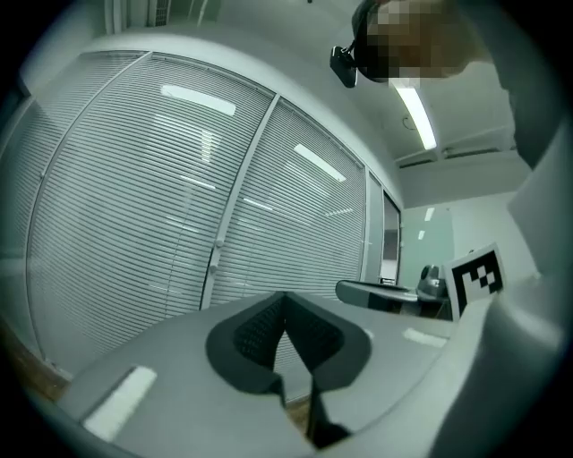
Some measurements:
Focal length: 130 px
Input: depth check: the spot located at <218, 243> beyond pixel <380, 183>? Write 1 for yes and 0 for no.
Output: 0
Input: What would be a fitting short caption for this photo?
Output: Dark gripper in a room with closed blinds
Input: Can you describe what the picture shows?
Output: A fisheye view shows a dark two-fingered gripper in front of glass panels with closed blinds, with a person leaning in at the upper right and a black-and-white square marker on the right.
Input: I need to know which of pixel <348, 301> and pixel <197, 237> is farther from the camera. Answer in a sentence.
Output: It's pixel <197, 237>.
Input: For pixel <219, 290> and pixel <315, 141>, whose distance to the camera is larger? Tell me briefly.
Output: pixel <315, 141>
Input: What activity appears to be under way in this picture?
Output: operating a hand-held gripper
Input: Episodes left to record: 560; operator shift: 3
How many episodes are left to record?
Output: 560 episodes
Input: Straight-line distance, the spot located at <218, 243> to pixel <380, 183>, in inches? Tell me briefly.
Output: ~62.2 in
